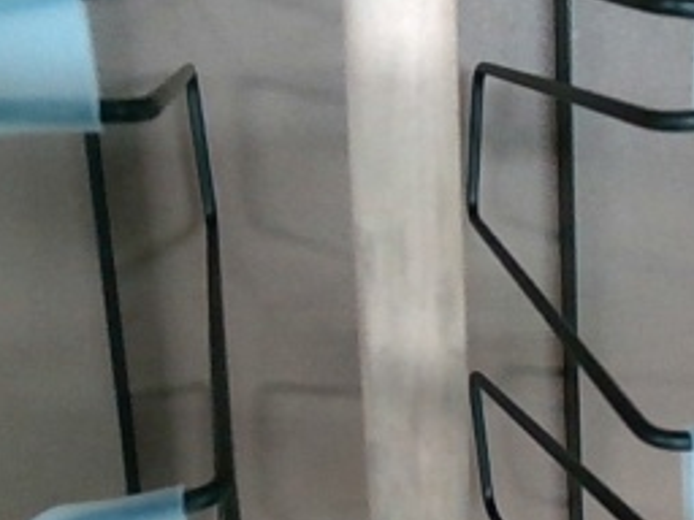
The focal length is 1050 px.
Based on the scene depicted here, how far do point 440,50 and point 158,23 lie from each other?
0.605 feet

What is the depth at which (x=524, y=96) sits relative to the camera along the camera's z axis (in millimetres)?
303

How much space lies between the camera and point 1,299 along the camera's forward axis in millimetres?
308

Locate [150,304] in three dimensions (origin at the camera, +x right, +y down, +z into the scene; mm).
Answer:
(-55, 13, 311)

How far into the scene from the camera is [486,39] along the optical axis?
0.981 feet

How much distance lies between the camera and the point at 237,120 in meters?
0.30

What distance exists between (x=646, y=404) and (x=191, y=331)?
5.57 inches

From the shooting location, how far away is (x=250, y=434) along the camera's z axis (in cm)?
32.0

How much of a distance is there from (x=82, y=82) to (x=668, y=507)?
0.25m

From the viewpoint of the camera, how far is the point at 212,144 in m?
0.30

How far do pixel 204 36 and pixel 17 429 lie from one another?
124 millimetres

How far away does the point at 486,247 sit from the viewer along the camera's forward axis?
0.31 metres

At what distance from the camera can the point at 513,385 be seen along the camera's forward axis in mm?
320

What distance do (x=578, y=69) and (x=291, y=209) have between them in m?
0.09

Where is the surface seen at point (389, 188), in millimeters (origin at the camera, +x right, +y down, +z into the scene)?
(5, -9, 128)

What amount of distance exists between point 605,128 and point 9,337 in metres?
0.18

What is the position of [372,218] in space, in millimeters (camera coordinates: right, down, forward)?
(3, -5, 129)

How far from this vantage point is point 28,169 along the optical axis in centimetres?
30.1
